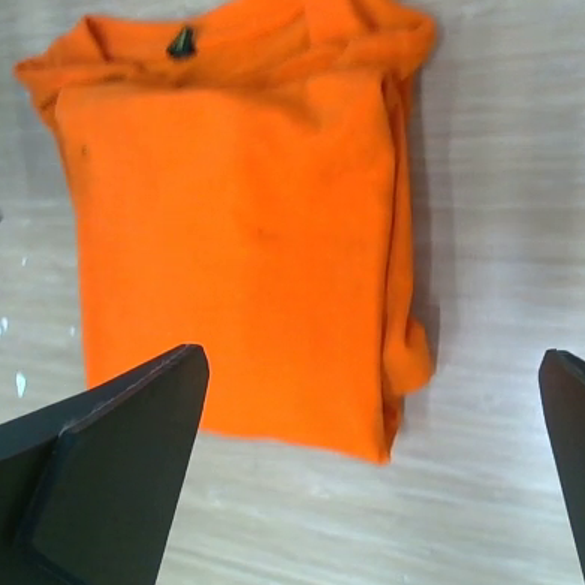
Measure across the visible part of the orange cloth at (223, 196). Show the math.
Actual size ~ 22.9 cm
Endpoints: (222, 430), (224, 4)
Size in the image = sqrt((224 - 222)**2 + (430 - 4)**2) = 426 px
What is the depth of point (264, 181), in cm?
28.1
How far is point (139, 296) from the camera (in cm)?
33.9
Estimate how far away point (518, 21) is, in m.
0.26
